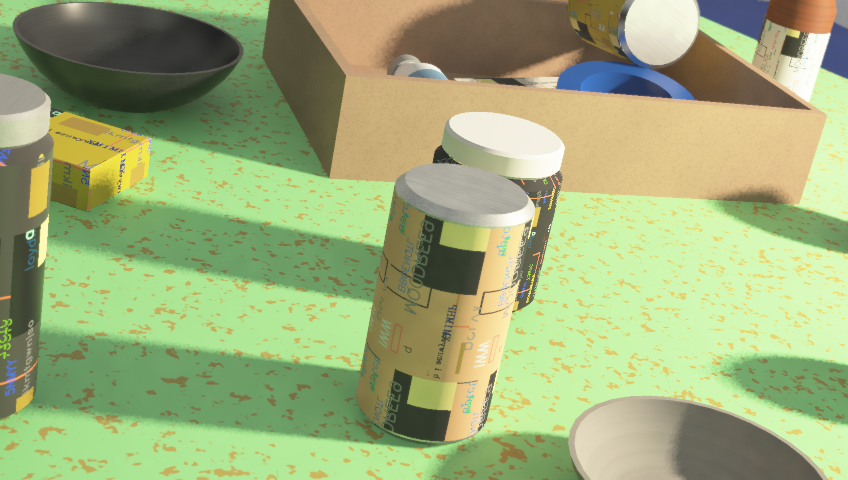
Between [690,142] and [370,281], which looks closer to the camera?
[370,281]

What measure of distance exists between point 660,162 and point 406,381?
0.432 meters

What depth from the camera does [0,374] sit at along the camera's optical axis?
22.87 inches

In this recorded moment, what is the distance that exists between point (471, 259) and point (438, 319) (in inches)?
1.31

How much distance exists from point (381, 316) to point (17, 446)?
0.172 meters

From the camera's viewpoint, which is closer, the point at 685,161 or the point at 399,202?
the point at 399,202

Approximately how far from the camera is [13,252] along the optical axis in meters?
0.559

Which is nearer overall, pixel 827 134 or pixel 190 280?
pixel 190 280

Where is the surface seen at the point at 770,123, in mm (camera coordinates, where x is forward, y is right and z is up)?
(1012, 260, 87)

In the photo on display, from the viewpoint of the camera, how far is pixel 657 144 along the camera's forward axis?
0.991m

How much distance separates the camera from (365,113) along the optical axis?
0.914 metres

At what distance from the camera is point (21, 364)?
0.589 m

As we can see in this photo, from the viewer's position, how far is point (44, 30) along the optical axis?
1.011m

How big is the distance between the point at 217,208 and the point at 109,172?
0.071 m

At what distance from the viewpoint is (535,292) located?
0.799m

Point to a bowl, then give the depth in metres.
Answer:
(127,50), 1.052 metres

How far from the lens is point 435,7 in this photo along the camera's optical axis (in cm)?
116.6

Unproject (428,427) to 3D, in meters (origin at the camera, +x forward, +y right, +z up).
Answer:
(0.636, 0.002, -0.088)

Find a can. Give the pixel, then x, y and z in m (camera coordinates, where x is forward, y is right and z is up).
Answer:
(443, 302), at (0.609, 0.009, -0.028)
